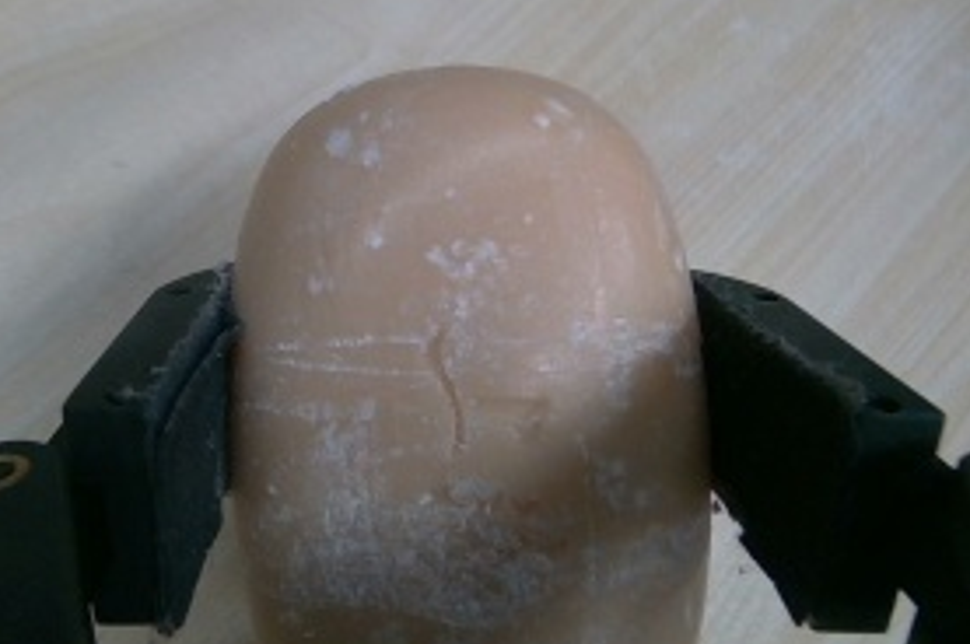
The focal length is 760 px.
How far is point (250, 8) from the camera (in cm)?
17.1
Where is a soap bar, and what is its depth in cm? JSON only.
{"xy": [470, 460], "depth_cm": 7.8}
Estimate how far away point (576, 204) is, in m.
0.084
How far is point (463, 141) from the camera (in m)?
0.085
